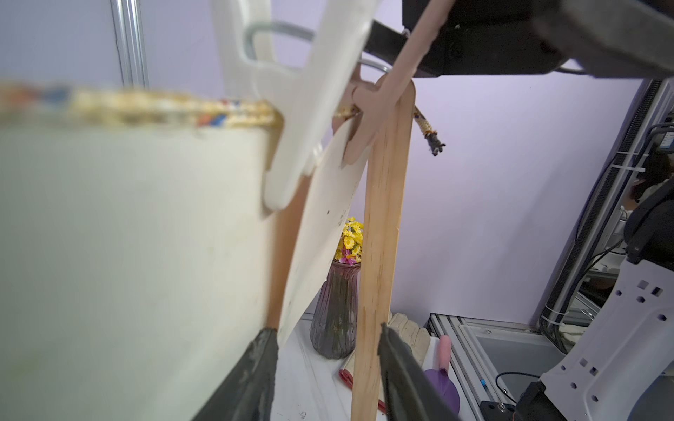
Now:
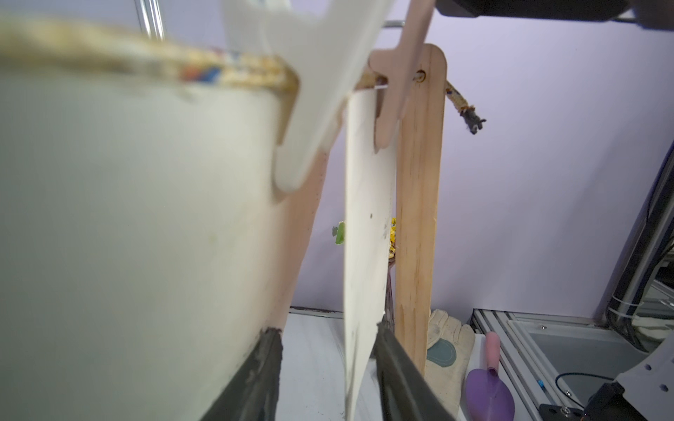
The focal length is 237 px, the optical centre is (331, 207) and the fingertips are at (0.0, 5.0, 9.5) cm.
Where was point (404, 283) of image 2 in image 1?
[367, 286]
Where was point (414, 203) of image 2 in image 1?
[381, 213]
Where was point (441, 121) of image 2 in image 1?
[408, 141]
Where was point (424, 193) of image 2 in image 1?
[390, 204]
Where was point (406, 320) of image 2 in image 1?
[367, 321]
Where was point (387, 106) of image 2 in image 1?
[361, 131]
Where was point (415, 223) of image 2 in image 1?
[381, 231]
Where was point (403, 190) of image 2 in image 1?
[371, 200]
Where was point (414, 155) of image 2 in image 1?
[382, 169]
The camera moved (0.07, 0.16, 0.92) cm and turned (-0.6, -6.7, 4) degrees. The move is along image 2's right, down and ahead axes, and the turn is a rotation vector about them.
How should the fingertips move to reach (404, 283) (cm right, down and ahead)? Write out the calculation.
In image 1: (367, 286)
Lens distortion: small
Corrected for the turn = (367, 286) rotated by (0.6, 6.7, -4) degrees = (401, 282)
Parallax in x = 401 - 404 = -3 px, too small to triangulate
Estimated depth ≈ 19.0 cm
Right of the camera ≈ 5.8 cm
Down from the camera ≈ 5.8 cm
Offset = (right, down, depth) - fingertips = (5.8, 5.8, 19.0) - (0.0, 5.0, 9.5) = (5.8, 0.8, 9.5) cm
Between the fingers? no
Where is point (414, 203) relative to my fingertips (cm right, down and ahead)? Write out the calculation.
In image 1: (381, 213)
Lens distortion: small
Corrected for the turn = (381, 213) rotated by (0.6, 6.7, -4) degrees = (411, 206)
Parallax in x = 411 - 414 = -3 px, too small to triangulate
Estimated depth ≈ 16.6 cm
Right of the camera = (x - centre x) * depth / focal length = (414 - 331) * 16.6 / 237 = 5.8 cm
Down from the camera = (y - centre y) * depth / focal length = (203 - 207) * 16.6 / 237 = -0.3 cm
Offset = (right, down, depth) - fingertips = (5.8, -0.3, 16.6) - (0.0, 5.0, 9.5) = (5.8, -5.3, 7.1) cm
Between the fingers? no
